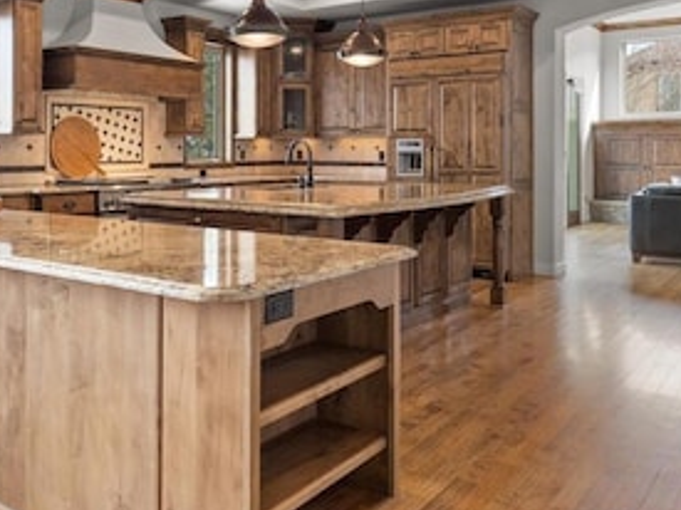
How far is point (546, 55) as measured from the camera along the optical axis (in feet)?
23.4

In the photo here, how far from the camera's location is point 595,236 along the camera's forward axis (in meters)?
10.7

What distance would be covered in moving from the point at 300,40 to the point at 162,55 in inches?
92.1

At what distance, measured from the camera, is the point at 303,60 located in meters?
8.40

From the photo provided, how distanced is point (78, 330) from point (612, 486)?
1.92 metres

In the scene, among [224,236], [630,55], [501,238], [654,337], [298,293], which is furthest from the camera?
[630,55]

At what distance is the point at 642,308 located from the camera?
19.6ft

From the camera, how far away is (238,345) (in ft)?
5.64

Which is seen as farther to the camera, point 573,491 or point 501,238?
point 501,238

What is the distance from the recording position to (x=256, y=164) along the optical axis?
8391mm

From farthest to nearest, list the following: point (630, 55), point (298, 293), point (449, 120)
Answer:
1. point (630, 55)
2. point (449, 120)
3. point (298, 293)

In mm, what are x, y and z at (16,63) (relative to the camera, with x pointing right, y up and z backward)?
(-2410, 1417, -5310)

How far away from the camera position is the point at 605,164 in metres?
12.5

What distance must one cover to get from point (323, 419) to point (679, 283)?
541cm

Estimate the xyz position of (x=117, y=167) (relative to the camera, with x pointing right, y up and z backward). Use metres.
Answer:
(-2.02, 0.79, -6.70)

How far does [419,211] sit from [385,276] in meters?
2.99

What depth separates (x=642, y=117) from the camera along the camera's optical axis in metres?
12.3

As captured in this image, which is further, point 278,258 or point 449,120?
point 449,120

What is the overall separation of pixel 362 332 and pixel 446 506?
68cm

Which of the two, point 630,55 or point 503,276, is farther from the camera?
point 630,55

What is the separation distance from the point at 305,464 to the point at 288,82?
6.71 m

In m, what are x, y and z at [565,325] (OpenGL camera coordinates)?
(1.43, -0.42, -5.35)

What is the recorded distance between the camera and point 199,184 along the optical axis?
702 centimetres
